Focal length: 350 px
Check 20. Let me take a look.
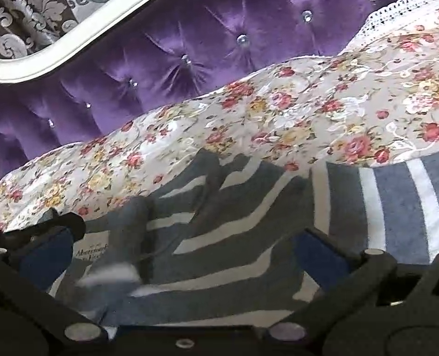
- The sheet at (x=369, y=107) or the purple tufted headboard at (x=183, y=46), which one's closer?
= sheet
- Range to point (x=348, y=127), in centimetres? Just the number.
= 30.1
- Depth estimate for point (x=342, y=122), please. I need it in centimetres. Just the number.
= 30.9
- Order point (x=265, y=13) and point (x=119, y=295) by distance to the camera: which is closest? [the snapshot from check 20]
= point (x=119, y=295)
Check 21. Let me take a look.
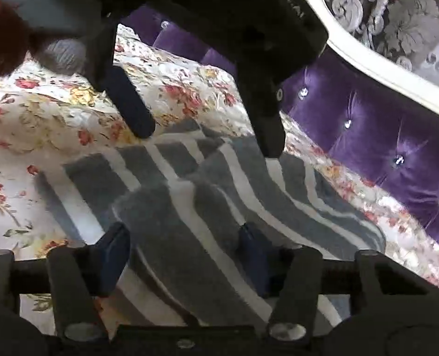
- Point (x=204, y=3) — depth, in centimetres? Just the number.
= 10.1
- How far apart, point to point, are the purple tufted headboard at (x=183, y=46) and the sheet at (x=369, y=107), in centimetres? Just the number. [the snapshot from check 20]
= 26.2
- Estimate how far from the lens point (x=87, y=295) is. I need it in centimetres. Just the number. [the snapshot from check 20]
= 27.2
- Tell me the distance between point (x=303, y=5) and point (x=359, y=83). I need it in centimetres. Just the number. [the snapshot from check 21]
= 43.3
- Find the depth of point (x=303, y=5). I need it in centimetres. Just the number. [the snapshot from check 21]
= 10.3
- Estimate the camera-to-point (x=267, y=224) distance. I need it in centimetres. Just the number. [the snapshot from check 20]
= 25.6
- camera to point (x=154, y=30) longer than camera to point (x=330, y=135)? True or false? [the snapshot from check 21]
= true
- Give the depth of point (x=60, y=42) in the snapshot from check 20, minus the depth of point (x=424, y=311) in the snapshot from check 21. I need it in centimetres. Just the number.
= 43.7
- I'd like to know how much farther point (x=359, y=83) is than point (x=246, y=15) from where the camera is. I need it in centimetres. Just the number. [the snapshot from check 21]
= 38.2
